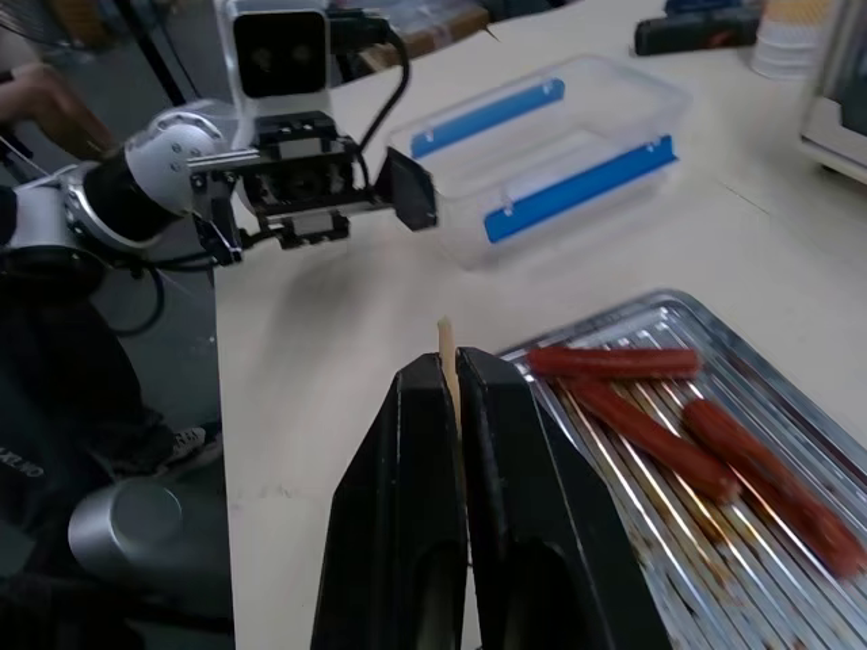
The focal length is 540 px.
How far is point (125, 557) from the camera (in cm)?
38.2
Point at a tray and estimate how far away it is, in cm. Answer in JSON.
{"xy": [733, 578], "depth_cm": 22.2}
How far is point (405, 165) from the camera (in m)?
0.26
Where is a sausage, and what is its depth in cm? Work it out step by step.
Position in the image: (679, 454)
Edge pixels: (575, 381), (736, 496)
Apparent span = √((736 − 575)² + (496 − 381)²) = 198 px
Physical span ≈ 9.1 cm
Depth = focal length × physical span ÷ apparent span = 540 × 9.1 ÷ 198 = 24.8 cm
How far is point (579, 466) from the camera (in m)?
0.07
